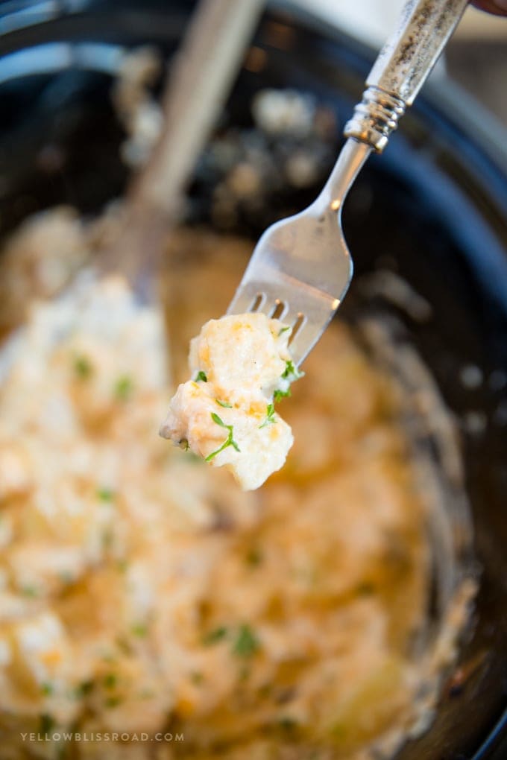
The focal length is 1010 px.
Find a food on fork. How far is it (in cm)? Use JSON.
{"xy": [236, 396], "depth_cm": 24.9}
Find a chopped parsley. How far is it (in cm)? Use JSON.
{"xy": [227, 441], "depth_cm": 24.4}
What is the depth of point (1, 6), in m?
0.34
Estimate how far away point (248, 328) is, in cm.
25.1
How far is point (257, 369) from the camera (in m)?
0.25
